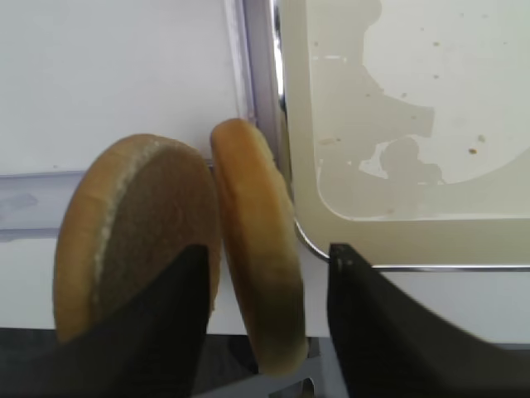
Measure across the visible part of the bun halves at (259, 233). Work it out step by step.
Physical span ≈ 8.0 cm
Edges: (244, 120), (278, 374)
Span in the image = √((278 - 244)² + (374 - 120)²) = 256 px
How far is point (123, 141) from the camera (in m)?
0.13
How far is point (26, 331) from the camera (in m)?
0.26
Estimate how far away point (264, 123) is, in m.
0.18
